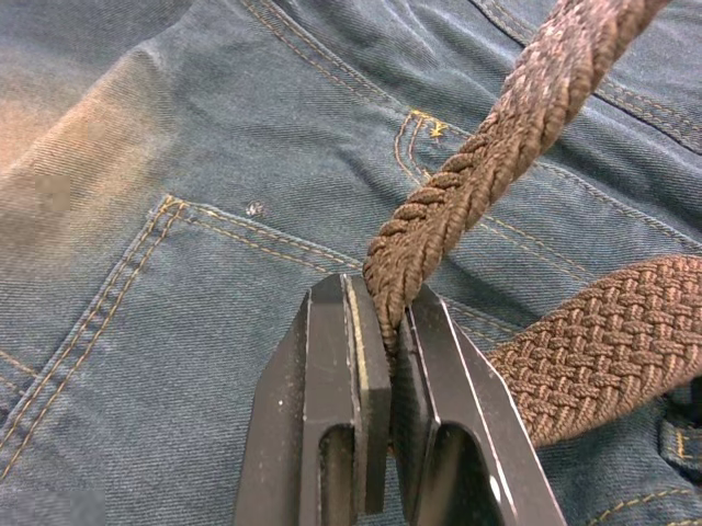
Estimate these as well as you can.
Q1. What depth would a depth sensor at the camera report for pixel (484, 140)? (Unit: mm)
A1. 78 mm

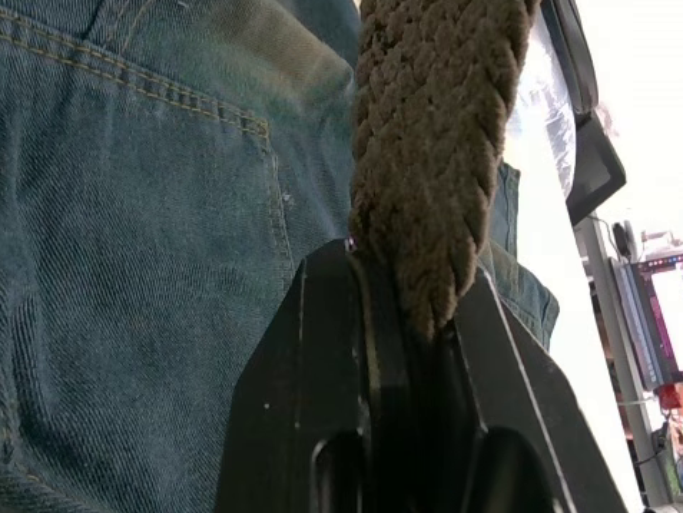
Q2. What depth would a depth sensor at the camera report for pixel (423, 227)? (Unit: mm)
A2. 66 mm

